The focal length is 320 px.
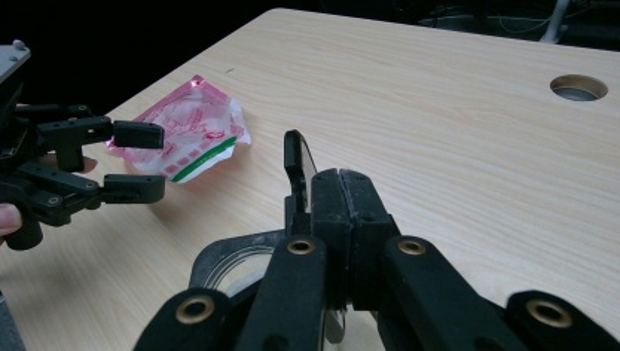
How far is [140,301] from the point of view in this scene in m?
0.276

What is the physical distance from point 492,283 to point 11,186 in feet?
1.053

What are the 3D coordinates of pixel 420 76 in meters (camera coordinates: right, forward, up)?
(0.140, 0.410, 0.126)

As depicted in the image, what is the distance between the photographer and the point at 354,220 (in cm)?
8.0

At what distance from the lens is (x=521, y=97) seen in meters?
0.351

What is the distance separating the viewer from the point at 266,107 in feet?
1.408

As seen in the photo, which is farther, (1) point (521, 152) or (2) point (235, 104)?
(2) point (235, 104)

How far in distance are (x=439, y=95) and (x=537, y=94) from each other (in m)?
0.100

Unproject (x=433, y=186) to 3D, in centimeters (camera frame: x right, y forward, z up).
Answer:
(11.3, 29.5, -1.0)

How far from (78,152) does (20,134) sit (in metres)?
0.051

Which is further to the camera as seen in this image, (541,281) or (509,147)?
(509,147)

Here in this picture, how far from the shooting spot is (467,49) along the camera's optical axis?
0.430 metres

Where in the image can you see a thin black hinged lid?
(296,171)

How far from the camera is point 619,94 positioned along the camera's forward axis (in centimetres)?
32.6

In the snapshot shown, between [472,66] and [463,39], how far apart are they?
6.9 cm

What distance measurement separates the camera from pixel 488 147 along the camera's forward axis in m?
0.313

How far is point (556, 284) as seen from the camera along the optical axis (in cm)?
22.2

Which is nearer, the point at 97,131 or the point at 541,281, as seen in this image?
the point at 541,281
